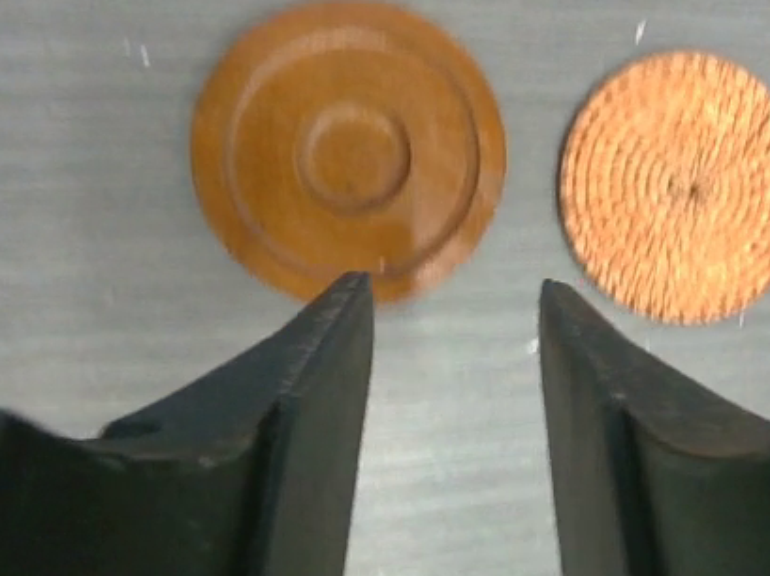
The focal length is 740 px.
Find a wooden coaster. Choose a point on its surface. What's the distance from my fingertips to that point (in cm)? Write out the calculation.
Where the fingertips would meet: pixel (452, 290), depth ≈ 14.9 cm
Wooden coaster: pixel (682, 185), depth ≈ 29.1 cm
Forward = object depth - fingertip depth = 29.1 - 14.9 = 14.2 cm
Right of the fingertips ≈ 8.8 cm
Down from the fingertips ≈ -2.5 cm
Distance = √(forward² + right² + down²) = √(14.2² + 8.8² + (-2.5)²) = 16.9 cm
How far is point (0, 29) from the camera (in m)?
0.242
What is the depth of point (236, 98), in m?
0.248
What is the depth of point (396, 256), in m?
0.262
